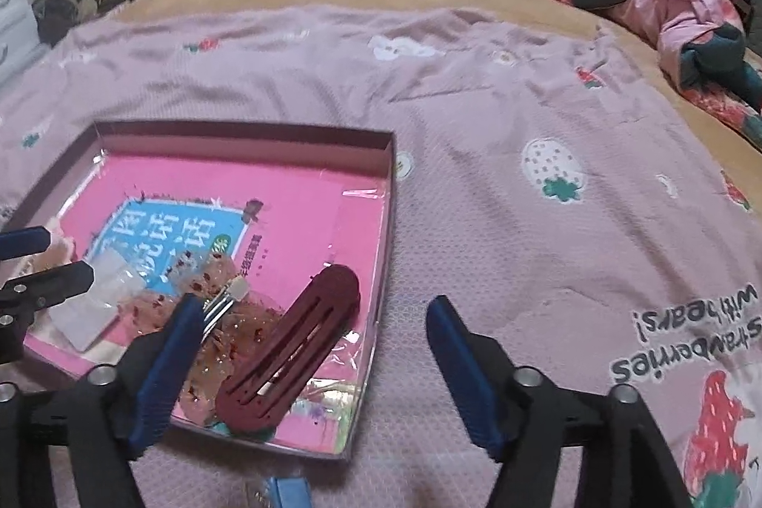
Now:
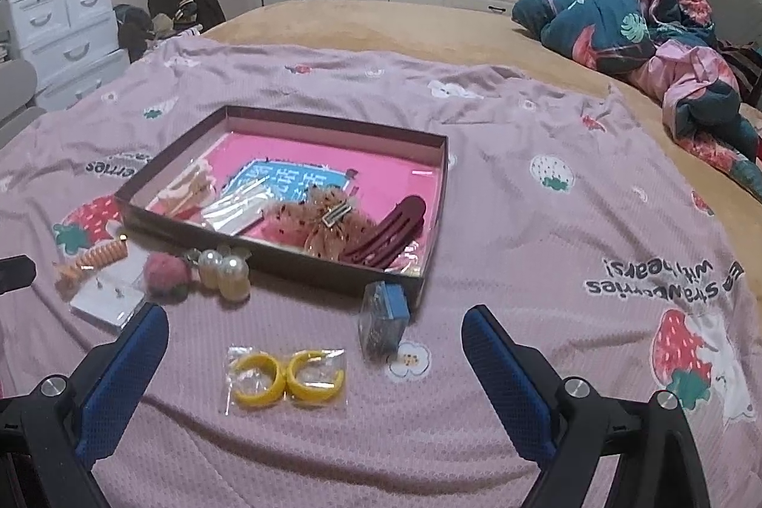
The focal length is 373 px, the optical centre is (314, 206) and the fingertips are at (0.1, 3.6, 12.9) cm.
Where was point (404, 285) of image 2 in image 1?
[308, 475]
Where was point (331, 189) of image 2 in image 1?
[209, 261]
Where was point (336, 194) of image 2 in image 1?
[213, 276]
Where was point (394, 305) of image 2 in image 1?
out of view
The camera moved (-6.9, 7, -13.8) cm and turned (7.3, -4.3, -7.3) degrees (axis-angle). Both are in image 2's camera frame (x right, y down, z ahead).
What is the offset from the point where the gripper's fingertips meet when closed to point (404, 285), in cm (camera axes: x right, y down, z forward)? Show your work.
Match in image 1: (308, 475)
Lens distortion: too large to triangulate
Depth ≈ 25.8 cm
Right of the camera ≈ 6.4 cm
Down from the camera ≈ 5.7 cm
Offset = (right, down, depth) − fingertips = (6.4, 5.7, 25.8) − (0.1, 3.6, 12.9) = (6.3, 2.1, 12.9) cm
Between the fingers? no
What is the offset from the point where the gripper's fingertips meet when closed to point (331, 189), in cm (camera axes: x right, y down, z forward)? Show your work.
Match in image 1: (209, 261)
Lens distortion: small
Corrected for the turn = (209, 261) rotated by (-7.3, 4.3, 7.3) degrees = (227, 297)
Shift in y = 297 − 189 = 108 px
Pixels from centre = 297 − 206 = 91 px
Depth = (focal length × move down − pixels from centre × move ahead) / shift = (373 × 7 − 91 × (-13.8)) / 108 = (2611 − (-1255.8)) / 108 = 3866.8 / 108 = 35.8 cm
Right of the camera = (x − centre x) × depth / focal length = (331 − 314) × 35.8 / 373 = 1.6 cm
Down from the camera = (y − centre y) × depth / focal length = (189 − 206) × 35.8 / 373 = -1.6 cm
Offset = (right, down, depth) − fingertips = (1.6, -1.6, 35.8) − (0.1, 3.6, 12.9) = (1.5, -5.2, 22.9) cm
Between the fingers? no
